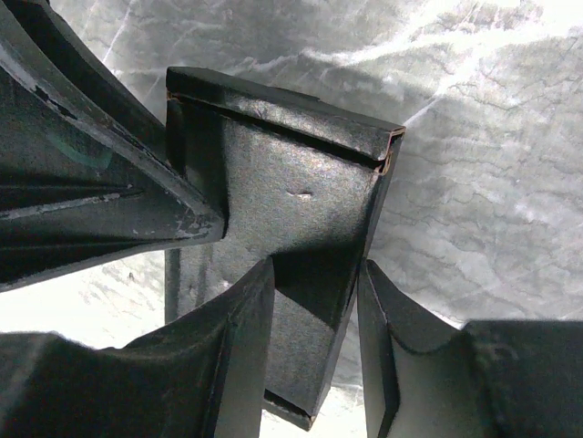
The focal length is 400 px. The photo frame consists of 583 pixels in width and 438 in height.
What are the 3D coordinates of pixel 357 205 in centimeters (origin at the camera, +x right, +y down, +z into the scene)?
(2.1, -0.4, 12.1)

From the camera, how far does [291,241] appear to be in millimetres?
139

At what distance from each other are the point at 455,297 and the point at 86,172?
0.428ft

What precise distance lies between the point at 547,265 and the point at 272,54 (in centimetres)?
12.0

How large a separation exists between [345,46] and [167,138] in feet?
0.24

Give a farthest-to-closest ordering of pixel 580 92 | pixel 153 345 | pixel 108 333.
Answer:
pixel 108 333 > pixel 580 92 > pixel 153 345

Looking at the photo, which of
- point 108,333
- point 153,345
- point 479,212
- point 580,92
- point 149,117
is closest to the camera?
point 153,345

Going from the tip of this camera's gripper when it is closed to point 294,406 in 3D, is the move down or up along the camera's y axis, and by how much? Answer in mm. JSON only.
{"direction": "down", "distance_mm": 63}

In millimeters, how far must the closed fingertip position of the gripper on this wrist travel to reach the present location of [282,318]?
25

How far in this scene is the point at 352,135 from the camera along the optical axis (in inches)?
4.47

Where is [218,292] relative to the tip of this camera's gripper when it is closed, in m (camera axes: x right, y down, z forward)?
(-0.040, 0.012, 0.018)

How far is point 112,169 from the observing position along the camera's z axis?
0.12m

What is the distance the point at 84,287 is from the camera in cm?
26.7

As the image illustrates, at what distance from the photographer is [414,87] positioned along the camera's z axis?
123 mm

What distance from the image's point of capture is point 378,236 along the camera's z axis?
0.491 ft

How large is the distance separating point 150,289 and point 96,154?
0.426 feet

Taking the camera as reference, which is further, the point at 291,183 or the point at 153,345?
the point at 291,183

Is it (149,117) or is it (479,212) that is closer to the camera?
(479,212)

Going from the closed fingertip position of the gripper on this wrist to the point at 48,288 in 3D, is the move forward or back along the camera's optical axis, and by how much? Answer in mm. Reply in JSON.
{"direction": "forward", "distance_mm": 139}

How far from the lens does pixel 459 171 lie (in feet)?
0.41

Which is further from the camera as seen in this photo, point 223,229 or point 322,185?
point 223,229

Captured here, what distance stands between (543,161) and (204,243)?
0.12 m

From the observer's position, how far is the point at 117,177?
0.411 ft

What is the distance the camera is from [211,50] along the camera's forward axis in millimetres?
155

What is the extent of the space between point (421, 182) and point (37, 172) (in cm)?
11.6

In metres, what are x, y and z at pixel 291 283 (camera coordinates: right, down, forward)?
(0.001, 0.023, 0.145)

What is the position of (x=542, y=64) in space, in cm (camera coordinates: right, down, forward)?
(7.1, -4.4, 10.4)
